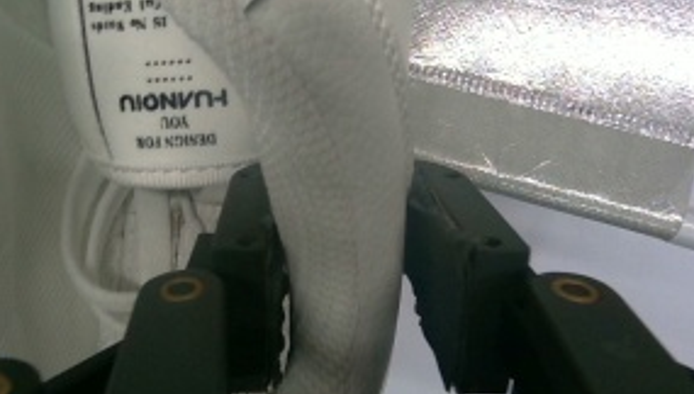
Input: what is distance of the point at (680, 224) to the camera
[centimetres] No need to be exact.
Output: 15 cm.
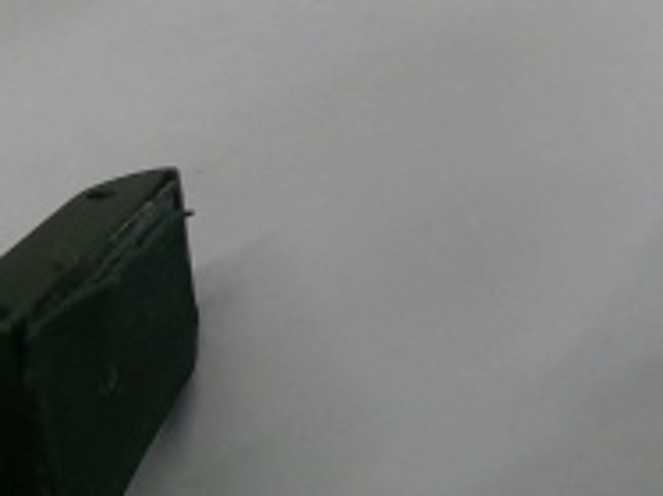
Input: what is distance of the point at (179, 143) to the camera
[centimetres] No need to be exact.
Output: 12 cm.
